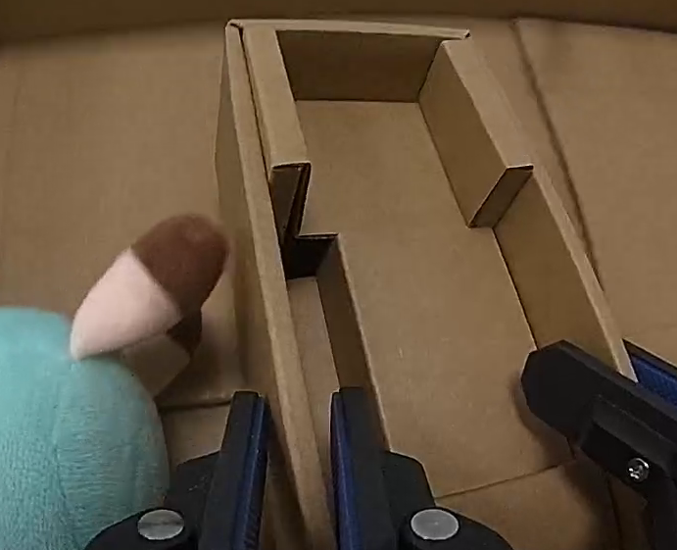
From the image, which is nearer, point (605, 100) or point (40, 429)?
point (40, 429)

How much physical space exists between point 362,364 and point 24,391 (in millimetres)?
83

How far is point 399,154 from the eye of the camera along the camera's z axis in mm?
182

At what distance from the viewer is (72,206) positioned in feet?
0.697

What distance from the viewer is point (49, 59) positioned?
0.772 feet

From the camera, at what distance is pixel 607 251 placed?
24.9cm

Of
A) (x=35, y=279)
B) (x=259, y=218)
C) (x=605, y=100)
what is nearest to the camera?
(x=259, y=218)

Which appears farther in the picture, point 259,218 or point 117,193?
point 117,193

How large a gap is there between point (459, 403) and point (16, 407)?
0.106 m

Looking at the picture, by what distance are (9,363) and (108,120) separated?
5.87 inches

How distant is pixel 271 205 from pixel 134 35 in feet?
0.543

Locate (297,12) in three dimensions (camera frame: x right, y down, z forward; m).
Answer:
(-0.018, -0.119, 0.258)

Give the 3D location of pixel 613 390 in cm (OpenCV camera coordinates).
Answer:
(5.9, 2.5, 11.9)

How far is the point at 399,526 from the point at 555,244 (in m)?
0.094

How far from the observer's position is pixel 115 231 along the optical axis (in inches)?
8.33

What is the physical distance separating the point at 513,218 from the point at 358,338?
5.5cm

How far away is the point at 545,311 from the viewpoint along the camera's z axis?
15.6 cm

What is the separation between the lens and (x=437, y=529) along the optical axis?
7.9 cm

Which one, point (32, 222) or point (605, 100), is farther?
point (605, 100)

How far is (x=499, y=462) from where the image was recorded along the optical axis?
0.489ft

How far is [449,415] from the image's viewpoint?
0.152 meters

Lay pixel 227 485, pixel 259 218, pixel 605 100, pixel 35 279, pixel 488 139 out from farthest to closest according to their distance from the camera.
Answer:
pixel 605 100 > pixel 35 279 > pixel 488 139 > pixel 259 218 > pixel 227 485

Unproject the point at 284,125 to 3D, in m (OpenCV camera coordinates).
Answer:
(-0.012, -0.035, 0.139)
